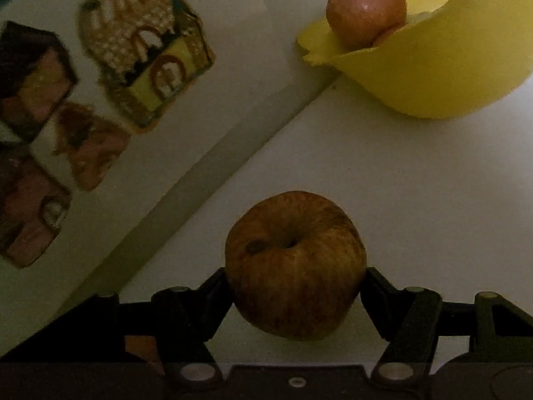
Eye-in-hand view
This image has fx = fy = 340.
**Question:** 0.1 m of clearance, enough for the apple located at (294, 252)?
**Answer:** Yes.

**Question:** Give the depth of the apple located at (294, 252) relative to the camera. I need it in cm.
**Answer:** 11.4 cm.

